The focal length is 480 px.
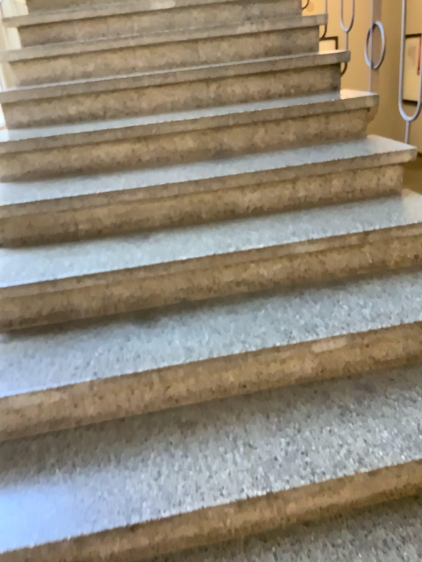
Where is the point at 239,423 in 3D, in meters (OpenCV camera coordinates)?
(0.08, 0.39, 1.24)

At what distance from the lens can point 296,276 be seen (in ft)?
5.11

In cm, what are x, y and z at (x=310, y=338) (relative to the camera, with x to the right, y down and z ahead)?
(27, 17, 127)

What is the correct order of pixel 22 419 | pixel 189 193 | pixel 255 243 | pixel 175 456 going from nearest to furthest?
1. pixel 175 456
2. pixel 22 419
3. pixel 255 243
4. pixel 189 193

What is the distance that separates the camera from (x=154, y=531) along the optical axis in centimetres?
107

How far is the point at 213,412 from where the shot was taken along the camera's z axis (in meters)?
1.29

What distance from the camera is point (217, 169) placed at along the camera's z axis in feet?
5.84

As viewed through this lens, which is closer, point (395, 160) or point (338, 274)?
point (338, 274)

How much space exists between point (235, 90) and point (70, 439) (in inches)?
64.3

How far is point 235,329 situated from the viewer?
4.41 ft

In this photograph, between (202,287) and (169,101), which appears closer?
(202,287)

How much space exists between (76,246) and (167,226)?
0.33 meters

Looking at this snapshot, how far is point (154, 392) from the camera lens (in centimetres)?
130

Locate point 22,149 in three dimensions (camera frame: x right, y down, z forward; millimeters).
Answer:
(-739, -494, 1868)

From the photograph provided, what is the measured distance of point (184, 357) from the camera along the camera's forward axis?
1.26 metres

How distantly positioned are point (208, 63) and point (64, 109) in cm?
73

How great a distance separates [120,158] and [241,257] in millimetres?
746

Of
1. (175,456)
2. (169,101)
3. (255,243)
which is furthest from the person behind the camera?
(169,101)

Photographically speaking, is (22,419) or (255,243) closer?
(22,419)

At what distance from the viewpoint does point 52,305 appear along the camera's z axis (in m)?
1.48

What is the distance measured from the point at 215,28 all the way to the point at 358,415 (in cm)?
194

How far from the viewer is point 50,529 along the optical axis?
1.01 metres

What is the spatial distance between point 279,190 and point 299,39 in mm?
1024
